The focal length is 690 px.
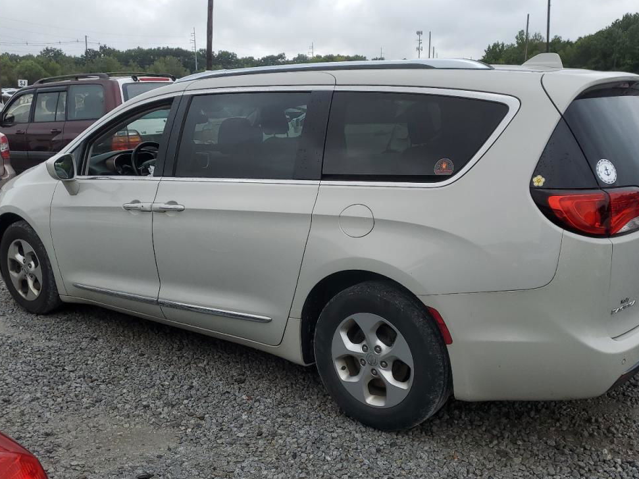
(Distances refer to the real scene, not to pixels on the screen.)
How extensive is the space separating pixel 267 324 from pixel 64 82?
8.12 meters

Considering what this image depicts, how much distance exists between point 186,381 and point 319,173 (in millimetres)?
1531

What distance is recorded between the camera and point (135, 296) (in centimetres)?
425

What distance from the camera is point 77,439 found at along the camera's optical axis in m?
3.40

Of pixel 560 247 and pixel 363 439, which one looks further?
pixel 363 439

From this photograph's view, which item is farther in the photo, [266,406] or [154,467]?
[266,406]

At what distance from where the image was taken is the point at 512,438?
10.9 ft

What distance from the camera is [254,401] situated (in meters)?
3.79

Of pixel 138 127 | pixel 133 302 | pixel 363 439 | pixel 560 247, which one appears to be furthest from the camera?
pixel 138 127

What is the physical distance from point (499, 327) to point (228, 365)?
1969mm

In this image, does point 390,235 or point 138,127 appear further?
point 138,127

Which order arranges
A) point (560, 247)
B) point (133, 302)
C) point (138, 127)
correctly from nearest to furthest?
point (560, 247) < point (133, 302) < point (138, 127)

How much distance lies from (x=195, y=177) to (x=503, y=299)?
191 centimetres

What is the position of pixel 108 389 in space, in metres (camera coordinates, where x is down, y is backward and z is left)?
(0.85, -3.96, 1.20)

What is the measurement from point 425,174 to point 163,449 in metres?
1.77

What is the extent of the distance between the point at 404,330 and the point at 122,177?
2.18 meters

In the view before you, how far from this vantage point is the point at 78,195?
4580 millimetres

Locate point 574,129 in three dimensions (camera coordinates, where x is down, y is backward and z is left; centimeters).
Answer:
(-45, -281, -104)

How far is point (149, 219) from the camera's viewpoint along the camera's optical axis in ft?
13.4

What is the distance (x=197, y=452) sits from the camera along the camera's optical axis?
325 cm

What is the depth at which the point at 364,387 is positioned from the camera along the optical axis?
3.32m

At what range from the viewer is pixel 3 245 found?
526cm

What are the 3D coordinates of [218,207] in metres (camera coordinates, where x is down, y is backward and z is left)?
(-0.17, -3.70, 0.54)
